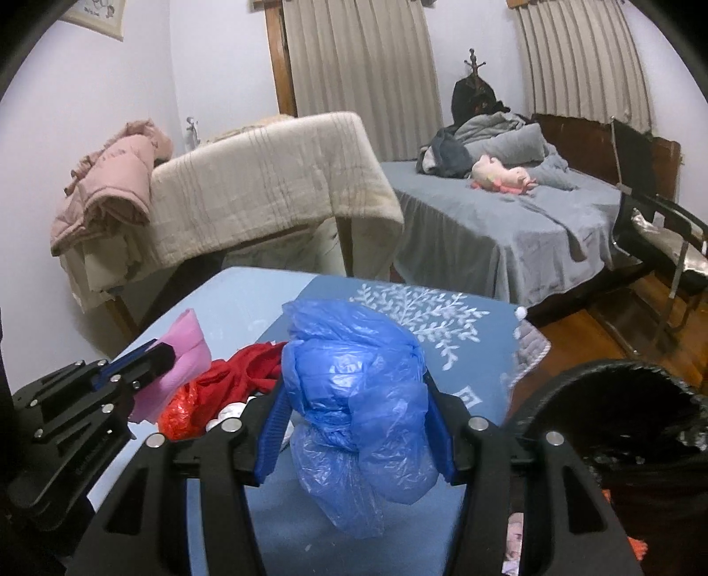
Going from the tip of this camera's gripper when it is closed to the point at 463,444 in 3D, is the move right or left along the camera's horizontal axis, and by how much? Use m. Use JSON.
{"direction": "right", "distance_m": 0.031}

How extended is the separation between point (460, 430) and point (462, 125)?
1.930 metres

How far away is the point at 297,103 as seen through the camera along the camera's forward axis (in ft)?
6.411

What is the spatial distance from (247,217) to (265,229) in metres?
0.057

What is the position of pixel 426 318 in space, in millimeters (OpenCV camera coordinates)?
(92, 21, 341)

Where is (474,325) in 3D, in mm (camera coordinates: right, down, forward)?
(149, 29, 314)

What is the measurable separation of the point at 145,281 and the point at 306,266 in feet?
3.371

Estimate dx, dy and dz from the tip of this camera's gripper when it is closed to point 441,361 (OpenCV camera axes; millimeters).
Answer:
(94, 28, 150)

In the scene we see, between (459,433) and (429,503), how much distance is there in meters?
0.145

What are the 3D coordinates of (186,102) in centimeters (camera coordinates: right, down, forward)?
(-155.4, -184.9, 163.5)

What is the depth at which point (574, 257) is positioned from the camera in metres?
0.761

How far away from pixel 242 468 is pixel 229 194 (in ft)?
2.184

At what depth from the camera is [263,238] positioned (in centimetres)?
220.6

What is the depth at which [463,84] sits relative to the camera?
206.1 cm

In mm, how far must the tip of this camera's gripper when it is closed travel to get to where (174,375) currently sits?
119

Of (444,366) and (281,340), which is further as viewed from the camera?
(281,340)

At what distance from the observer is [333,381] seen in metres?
0.096

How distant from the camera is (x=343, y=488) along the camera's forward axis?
94mm

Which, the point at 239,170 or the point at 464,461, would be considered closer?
the point at 464,461

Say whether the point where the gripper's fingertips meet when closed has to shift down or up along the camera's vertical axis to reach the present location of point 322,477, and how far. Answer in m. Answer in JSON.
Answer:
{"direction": "down", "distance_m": 0.036}

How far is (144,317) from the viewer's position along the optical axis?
1.154 m

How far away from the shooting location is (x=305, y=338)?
117 mm

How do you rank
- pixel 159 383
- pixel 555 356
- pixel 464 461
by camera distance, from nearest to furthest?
pixel 464 461, pixel 159 383, pixel 555 356

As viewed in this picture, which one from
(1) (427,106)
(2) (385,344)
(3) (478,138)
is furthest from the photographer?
(1) (427,106)

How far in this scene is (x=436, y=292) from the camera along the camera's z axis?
38.0 cm

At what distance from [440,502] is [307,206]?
650mm

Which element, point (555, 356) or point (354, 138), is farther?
point (555, 356)
